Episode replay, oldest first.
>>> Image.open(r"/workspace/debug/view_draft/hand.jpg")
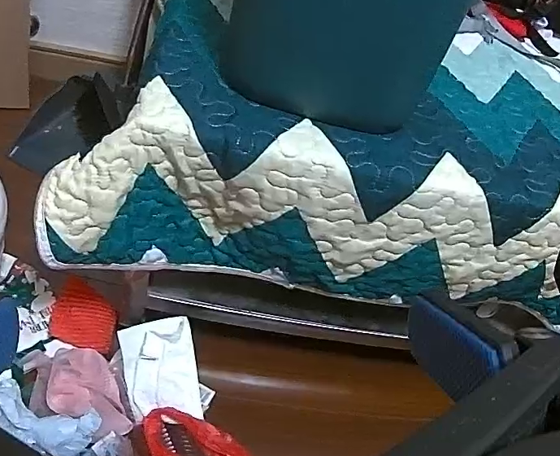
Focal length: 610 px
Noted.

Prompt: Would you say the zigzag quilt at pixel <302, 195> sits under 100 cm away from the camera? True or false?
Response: True.

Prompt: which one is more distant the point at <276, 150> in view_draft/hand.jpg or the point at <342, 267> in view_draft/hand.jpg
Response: The point at <342, 267> in view_draft/hand.jpg.

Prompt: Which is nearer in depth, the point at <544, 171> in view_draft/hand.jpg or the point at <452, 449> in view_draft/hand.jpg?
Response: The point at <452, 449> in view_draft/hand.jpg.

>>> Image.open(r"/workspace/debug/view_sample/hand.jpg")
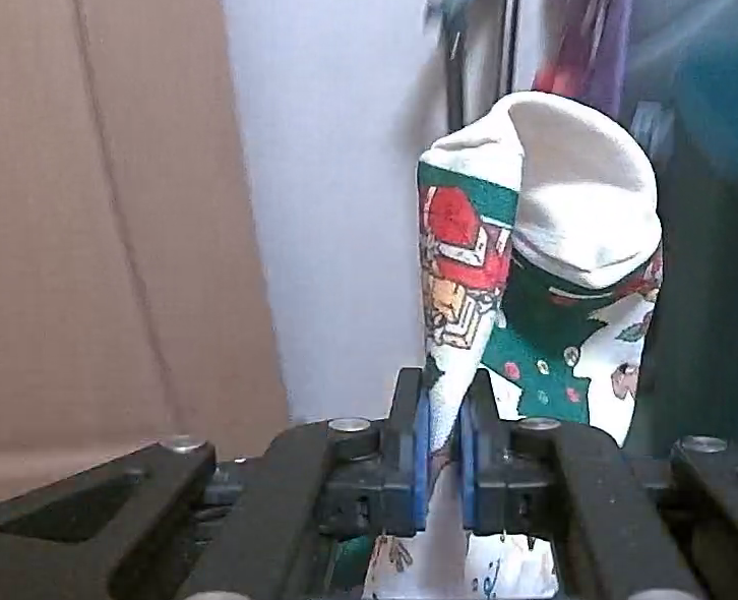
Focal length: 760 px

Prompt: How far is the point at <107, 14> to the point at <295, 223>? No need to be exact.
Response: ~31 cm.

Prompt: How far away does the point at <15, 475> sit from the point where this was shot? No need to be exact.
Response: ~84 cm.

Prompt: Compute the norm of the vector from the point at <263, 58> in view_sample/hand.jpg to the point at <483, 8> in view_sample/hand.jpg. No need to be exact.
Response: ~22 cm.

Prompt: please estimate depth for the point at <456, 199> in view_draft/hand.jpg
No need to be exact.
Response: ~56 cm.

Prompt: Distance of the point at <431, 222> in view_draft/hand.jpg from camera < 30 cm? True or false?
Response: False.

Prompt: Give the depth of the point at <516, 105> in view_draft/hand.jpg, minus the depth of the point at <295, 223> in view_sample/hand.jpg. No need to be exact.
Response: -13 cm.

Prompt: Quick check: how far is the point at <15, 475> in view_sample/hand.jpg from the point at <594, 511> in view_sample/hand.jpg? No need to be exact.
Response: ~90 cm.

